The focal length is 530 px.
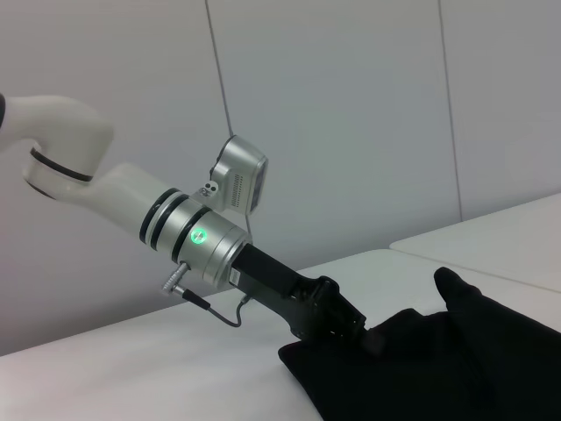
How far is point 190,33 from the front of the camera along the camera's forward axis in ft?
2.567

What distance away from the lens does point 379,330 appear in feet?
1.686

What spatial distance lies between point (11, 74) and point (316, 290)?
521 mm

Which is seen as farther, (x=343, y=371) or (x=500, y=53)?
(x=500, y=53)

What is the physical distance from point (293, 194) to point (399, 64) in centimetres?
28.9

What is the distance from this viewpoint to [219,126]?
816mm

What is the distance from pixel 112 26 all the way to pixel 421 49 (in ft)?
1.658

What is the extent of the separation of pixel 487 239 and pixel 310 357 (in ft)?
1.474

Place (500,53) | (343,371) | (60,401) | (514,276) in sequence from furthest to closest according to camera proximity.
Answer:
(500,53)
(514,276)
(60,401)
(343,371)

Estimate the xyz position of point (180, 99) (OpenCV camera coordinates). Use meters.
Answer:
(-0.157, -0.166, 0.790)

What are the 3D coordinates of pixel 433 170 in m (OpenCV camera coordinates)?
(0.267, -0.075, 0.965)

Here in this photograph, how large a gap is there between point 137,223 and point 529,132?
82.4 cm

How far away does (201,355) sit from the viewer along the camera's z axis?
0.574 meters

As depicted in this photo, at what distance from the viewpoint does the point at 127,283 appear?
2.617 feet

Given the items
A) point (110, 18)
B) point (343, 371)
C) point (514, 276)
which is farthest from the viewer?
point (110, 18)

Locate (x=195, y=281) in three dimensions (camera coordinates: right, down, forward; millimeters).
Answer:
(-141, 110, 832)

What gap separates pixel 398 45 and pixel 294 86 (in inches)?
7.92

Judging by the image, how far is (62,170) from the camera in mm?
474

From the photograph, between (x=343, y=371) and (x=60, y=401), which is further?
(x=60, y=401)

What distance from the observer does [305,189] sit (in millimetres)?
882

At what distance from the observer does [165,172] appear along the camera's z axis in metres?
0.797

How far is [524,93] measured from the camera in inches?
39.67

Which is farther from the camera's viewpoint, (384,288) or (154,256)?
(154,256)
